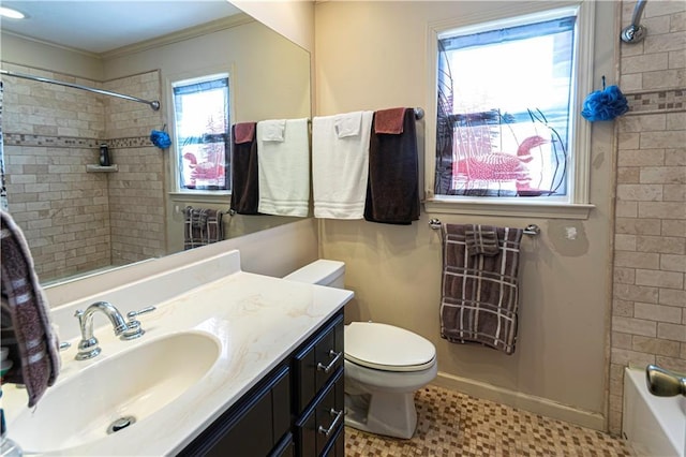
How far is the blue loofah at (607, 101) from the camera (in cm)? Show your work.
Endpoints: (617, 85), (588, 121)
Physical span ≈ 19.4 cm
Apparent span = √((617 - 588)² + (121 - 85)²) = 46 px
Focal length ≈ 360 px
Distance = focal length · physical span / apparent span = 360 · 19.4 / 46 = 151.8 cm
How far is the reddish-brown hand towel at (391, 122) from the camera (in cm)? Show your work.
Endpoints: (374, 120), (404, 120)
Physical span ≈ 15.7 cm
Apparent span = 404 - 374 = 30 px
Distance = focal length · physical span / apparent span = 360 · 15.7 / 30 = 188.4 cm
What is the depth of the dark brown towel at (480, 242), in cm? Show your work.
Endpoints: (464, 240), (499, 240)
Physical span ≈ 17.1 cm
Apparent span = 499 - 464 = 35 px
Distance = focal length · physical span / apparent span = 360 · 17.1 / 35 = 175.9 cm
